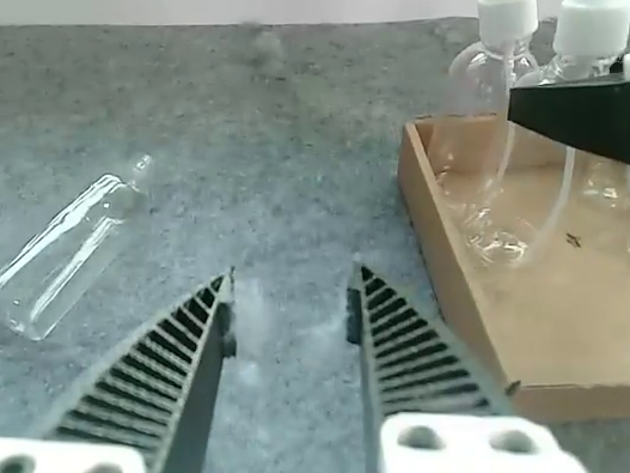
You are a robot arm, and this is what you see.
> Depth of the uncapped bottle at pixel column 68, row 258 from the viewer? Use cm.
28.9
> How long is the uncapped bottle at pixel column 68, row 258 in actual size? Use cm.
11.2
